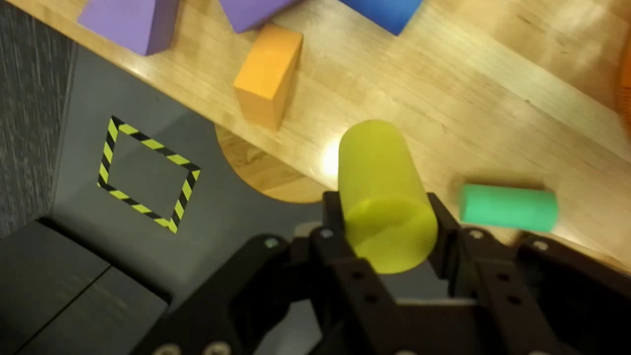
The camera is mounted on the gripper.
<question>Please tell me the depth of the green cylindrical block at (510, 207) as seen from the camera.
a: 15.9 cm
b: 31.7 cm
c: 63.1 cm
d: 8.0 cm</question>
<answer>b</answer>
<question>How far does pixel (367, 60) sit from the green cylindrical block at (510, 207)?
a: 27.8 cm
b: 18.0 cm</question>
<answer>b</answer>
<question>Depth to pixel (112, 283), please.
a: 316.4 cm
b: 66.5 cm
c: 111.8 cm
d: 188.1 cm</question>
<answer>d</answer>
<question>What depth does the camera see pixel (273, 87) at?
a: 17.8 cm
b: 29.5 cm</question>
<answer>b</answer>
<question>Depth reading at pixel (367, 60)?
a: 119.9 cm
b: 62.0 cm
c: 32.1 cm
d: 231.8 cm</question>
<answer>c</answer>
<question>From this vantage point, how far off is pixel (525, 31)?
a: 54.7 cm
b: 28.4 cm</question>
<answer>b</answer>
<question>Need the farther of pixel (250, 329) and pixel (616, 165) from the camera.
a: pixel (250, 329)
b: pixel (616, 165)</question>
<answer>b</answer>
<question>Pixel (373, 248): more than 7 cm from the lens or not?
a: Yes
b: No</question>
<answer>a</answer>
